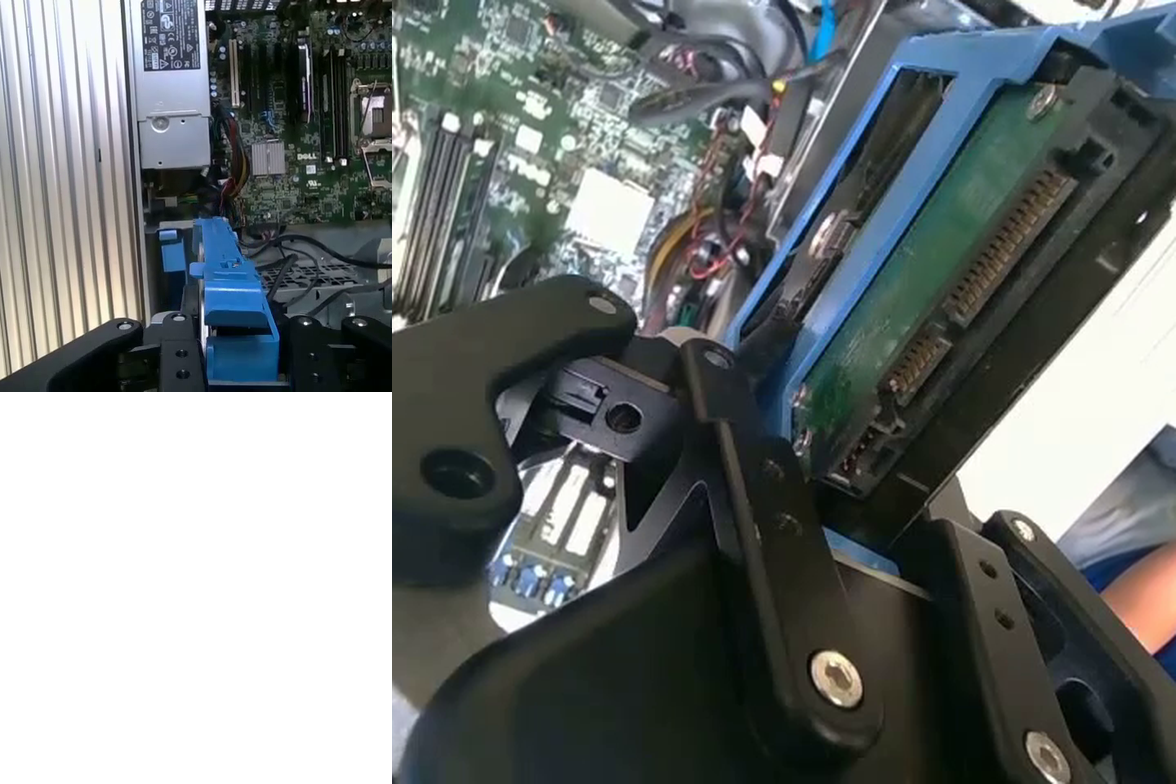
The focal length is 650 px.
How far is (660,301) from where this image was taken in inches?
15.11

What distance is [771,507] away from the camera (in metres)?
0.08

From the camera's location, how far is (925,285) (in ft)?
0.35

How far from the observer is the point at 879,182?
5.74 inches

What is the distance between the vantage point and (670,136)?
41.0 centimetres

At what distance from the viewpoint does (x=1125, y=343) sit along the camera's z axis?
504mm

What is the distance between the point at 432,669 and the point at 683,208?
400 millimetres

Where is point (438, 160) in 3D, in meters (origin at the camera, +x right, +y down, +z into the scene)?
(-0.221, -0.148, 0.414)

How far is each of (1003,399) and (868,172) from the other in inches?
3.02

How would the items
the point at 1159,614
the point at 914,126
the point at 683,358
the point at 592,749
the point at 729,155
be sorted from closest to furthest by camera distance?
the point at 592,749 → the point at 683,358 → the point at 914,126 → the point at 729,155 → the point at 1159,614

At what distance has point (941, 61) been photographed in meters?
0.14

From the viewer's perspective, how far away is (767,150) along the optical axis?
13.73 inches

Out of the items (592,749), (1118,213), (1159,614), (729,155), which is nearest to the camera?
(592,749)

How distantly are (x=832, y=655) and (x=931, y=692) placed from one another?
0.02m

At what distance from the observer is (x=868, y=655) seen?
0.07m

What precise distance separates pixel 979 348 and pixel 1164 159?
0.04 metres

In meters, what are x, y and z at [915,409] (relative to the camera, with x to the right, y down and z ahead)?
(0.022, 0.003, 0.107)

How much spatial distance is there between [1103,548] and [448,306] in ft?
2.93

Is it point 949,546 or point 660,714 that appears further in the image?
point 949,546

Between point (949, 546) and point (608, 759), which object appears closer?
point (608, 759)

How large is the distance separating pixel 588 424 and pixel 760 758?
2.50 inches

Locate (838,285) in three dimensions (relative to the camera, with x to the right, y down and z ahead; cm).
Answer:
(1.2, -2.3, 13.9)

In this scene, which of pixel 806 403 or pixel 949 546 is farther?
pixel 806 403
